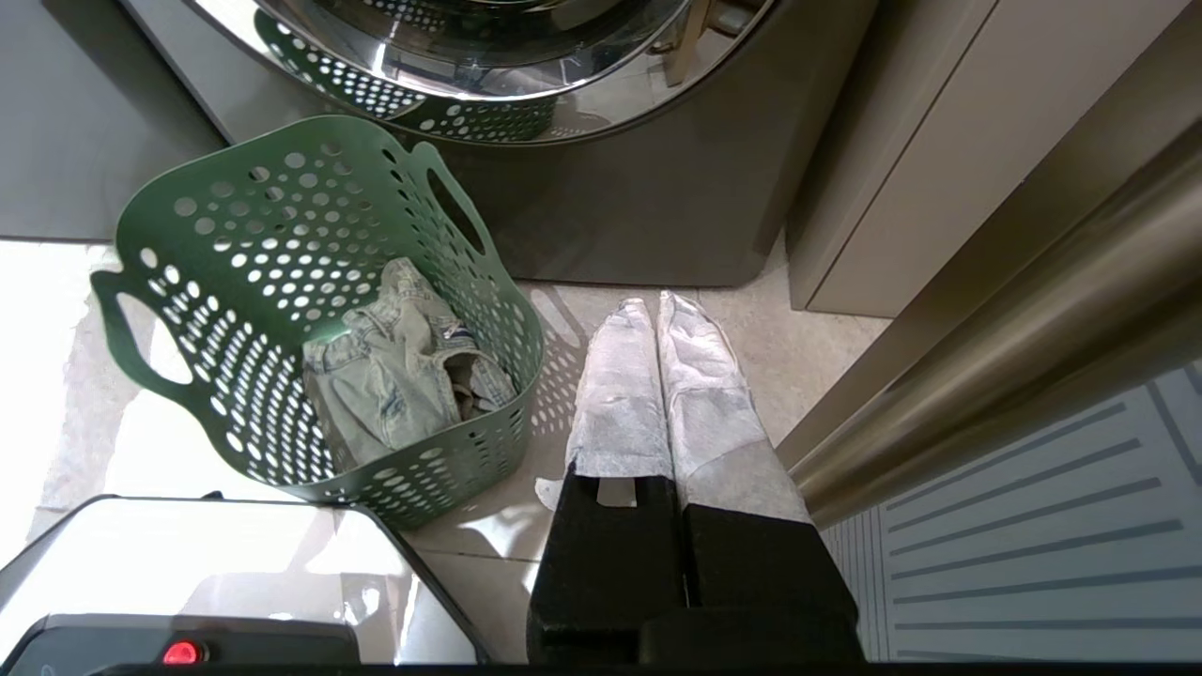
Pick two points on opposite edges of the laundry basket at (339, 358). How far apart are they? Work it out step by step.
Real span ≈ 44.2 cm
Endpoints: (217, 152), (434, 518)
Apparent span = √((434 - 217)² + (518 - 152)²) = 425 px
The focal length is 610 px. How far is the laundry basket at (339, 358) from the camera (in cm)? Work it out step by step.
Depth = focal length × real span / apparent span = 610 × 44.2 / 425 = 63.4 cm
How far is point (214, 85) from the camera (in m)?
0.612
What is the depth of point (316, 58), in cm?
53.6
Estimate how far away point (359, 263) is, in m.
0.795
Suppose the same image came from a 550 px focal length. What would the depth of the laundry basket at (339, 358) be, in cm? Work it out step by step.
Depth = focal length × real span / apparent span = 550 × 44.2 / 425 = 57.2 cm
